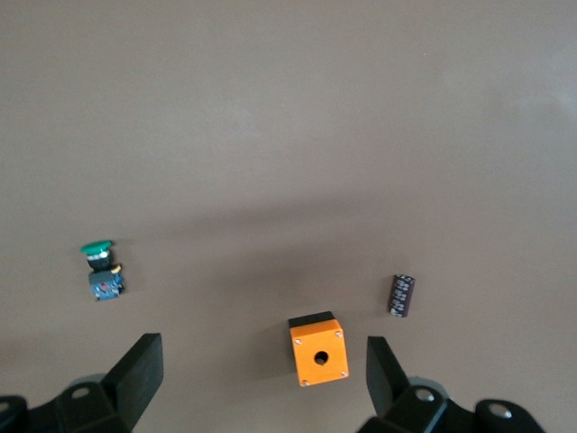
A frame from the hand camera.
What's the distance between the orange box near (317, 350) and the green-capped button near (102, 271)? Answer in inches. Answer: 12.6
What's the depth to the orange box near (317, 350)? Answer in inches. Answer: 19.5
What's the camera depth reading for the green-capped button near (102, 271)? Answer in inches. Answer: 18.8
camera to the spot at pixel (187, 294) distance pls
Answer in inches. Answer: 20.7
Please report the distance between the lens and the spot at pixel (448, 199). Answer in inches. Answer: 21.6
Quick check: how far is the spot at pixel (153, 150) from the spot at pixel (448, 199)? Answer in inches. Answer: 17.7
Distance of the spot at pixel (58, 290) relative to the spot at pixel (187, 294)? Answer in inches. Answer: 7.2
